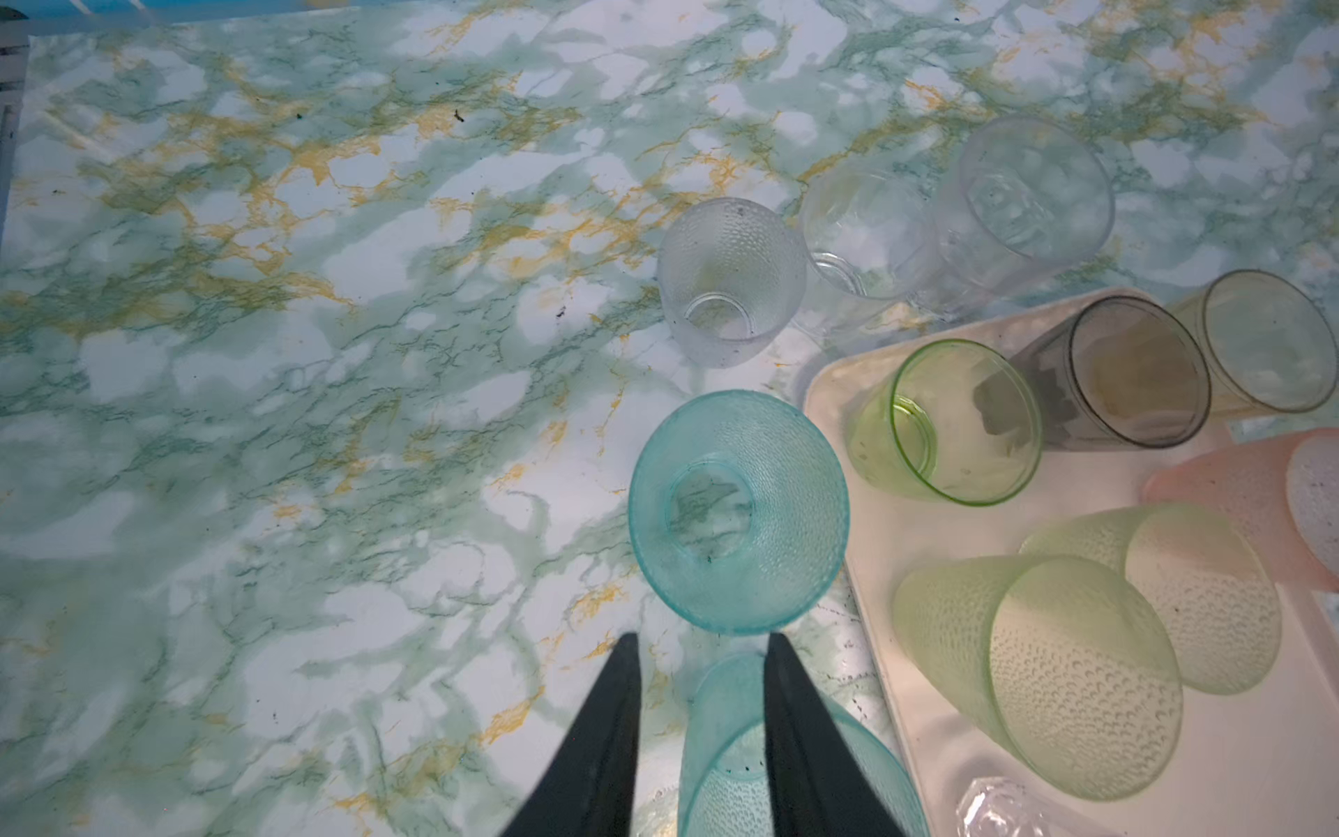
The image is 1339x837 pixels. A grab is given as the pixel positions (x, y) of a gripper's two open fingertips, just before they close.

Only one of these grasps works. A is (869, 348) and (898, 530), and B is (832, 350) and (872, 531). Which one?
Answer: A

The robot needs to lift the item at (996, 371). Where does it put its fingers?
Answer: [[898, 347], [967, 523]]

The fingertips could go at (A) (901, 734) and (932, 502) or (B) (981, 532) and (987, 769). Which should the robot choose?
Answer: B

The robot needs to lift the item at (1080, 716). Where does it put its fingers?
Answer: [[1003, 768], [1029, 538]]

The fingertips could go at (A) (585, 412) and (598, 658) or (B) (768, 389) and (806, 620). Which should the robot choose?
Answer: B

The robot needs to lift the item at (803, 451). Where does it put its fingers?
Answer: [[678, 632], [686, 394]]

